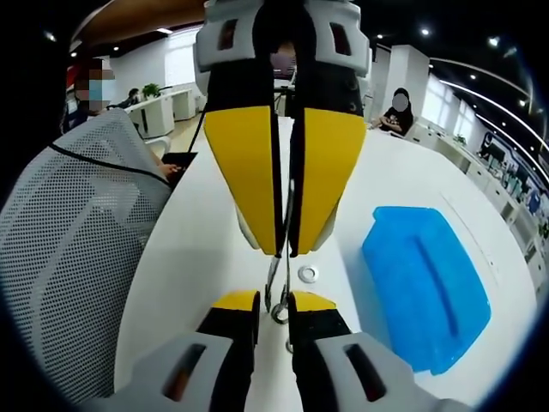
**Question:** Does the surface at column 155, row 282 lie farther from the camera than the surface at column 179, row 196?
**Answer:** No.

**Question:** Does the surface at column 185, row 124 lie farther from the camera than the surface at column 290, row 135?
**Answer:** Yes.

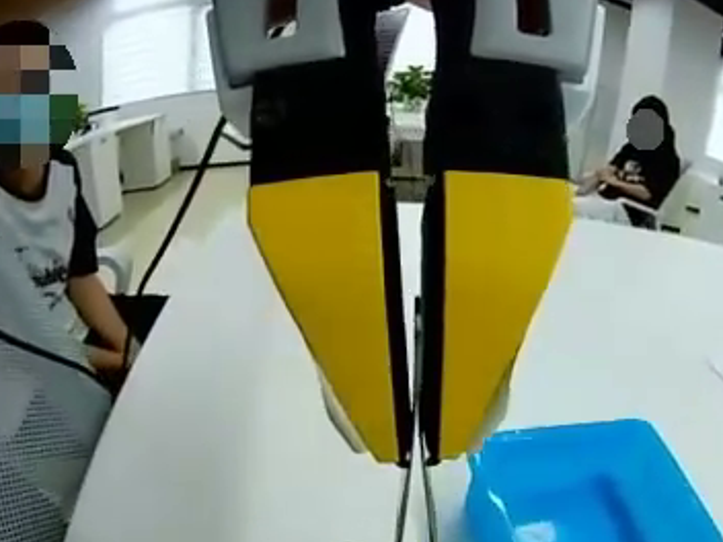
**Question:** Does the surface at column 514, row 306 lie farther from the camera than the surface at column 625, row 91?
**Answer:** No.

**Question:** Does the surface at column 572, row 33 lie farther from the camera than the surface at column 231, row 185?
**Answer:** No.

